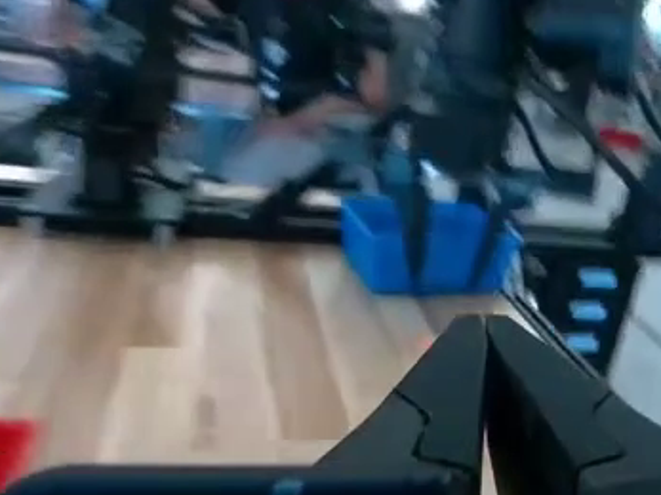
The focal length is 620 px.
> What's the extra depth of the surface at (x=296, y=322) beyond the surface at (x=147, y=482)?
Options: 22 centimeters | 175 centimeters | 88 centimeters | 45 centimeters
45 centimeters
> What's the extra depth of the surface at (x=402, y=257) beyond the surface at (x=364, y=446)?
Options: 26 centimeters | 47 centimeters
47 centimeters
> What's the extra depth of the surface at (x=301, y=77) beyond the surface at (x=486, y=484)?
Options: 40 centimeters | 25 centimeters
25 centimeters
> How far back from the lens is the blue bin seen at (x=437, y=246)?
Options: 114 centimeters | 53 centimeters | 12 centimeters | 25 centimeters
53 centimeters
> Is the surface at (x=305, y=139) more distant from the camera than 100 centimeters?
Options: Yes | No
No
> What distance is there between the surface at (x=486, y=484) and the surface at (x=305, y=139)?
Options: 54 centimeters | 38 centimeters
38 centimeters
